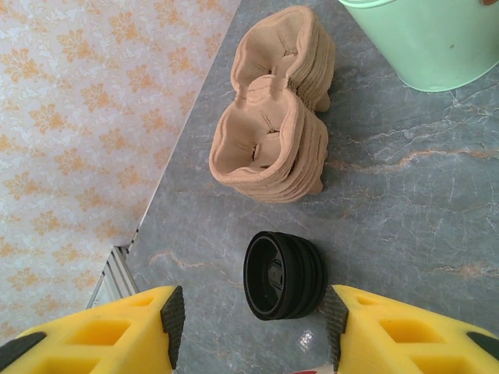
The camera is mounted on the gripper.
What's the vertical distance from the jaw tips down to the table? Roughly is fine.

24 centimeters

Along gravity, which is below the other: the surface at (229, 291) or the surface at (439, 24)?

the surface at (229, 291)

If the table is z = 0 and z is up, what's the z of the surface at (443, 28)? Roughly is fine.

9 centimeters

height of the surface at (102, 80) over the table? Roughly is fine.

16 centimeters

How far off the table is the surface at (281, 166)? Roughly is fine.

11 centimeters

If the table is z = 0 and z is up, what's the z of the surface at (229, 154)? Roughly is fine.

10 centimeters

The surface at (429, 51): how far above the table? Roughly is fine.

7 centimeters

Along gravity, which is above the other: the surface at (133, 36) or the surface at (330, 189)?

the surface at (133, 36)

